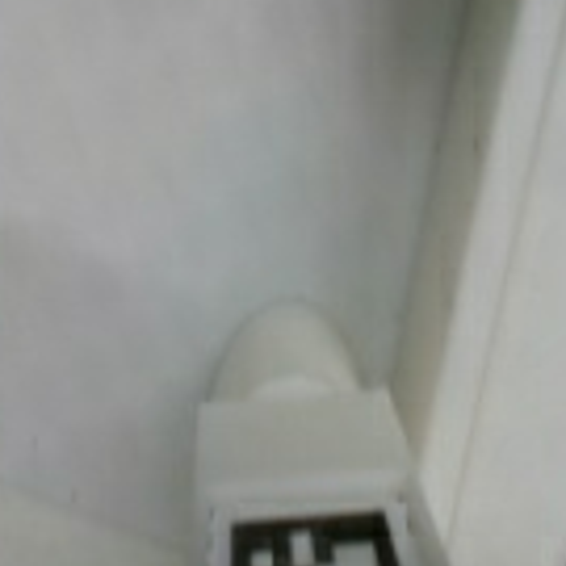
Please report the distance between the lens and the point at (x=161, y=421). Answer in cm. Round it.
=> Approx. 13cm.
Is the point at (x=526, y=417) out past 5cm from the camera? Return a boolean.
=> True
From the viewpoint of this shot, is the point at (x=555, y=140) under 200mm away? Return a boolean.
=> True
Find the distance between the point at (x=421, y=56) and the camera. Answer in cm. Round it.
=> Approx. 13cm.
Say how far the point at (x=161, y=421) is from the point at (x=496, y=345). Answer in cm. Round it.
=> Approx. 7cm.
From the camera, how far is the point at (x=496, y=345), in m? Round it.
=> Approx. 0.11m.
